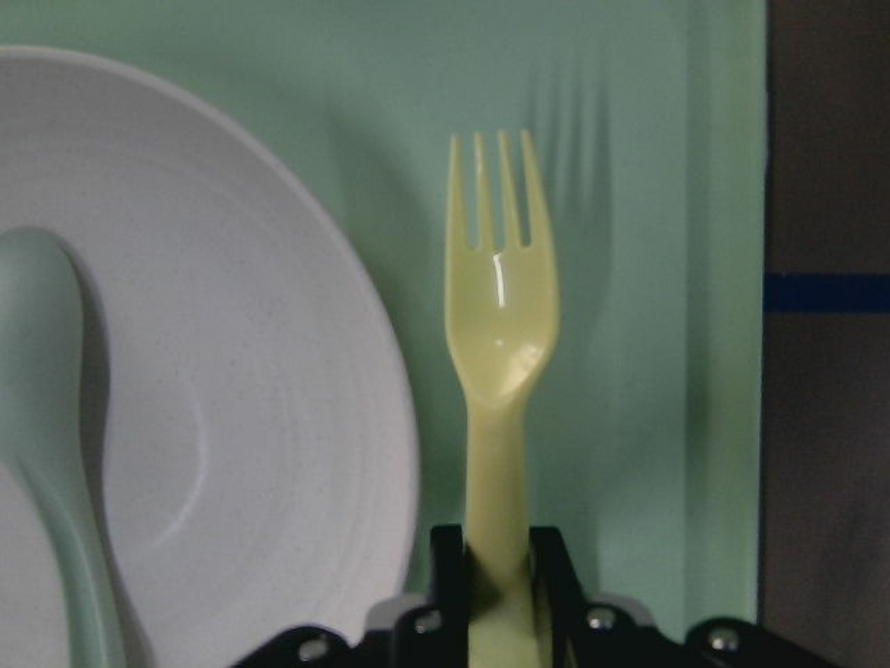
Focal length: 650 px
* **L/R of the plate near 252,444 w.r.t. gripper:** left
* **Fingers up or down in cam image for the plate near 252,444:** up
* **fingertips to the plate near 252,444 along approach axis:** 17 millimetres
